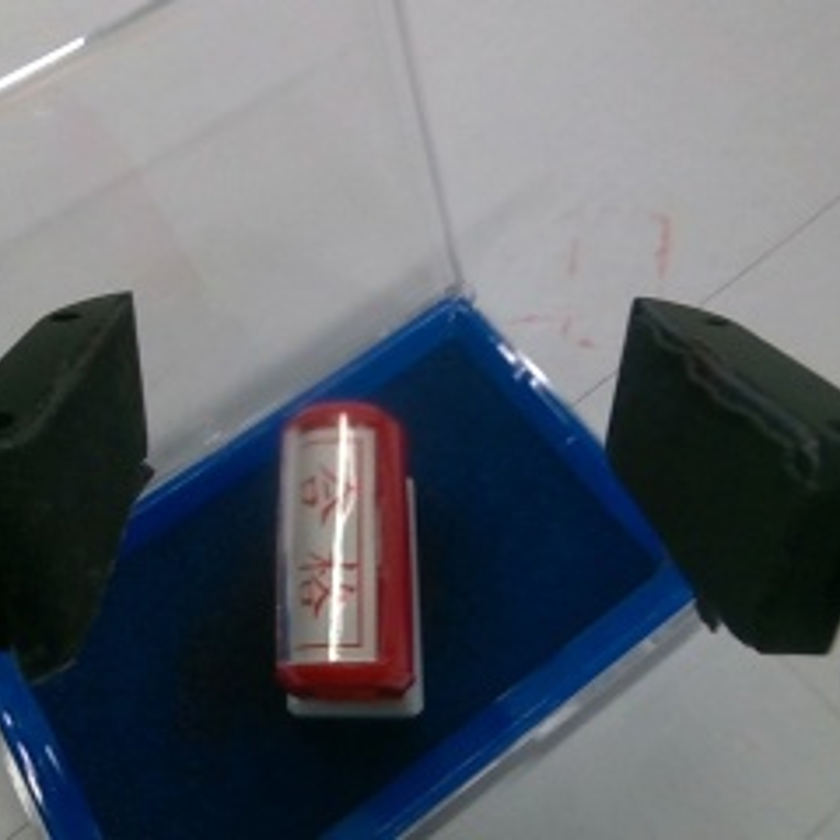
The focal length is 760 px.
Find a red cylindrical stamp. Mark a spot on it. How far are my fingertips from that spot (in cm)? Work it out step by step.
Where the fingertips would meet: pixel (362, 387), depth ≈ 10.8 cm
Red cylindrical stamp: pixel (348, 551), depth ≈ 12.7 cm
Ahead = object depth - fingertip depth = 12.7 - 10.8 = 1.9 cm
Right of the fingertips ≈ -0.2 cm
Down from the fingertips ≈ 2.6 cm
Straight-line distance = √(ahead² + right² + down²) = √(1.9² + (-0.2)² + 2.6²) = 3.2 cm
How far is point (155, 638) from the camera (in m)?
0.154
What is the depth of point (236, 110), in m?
0.226
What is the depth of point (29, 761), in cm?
14.6
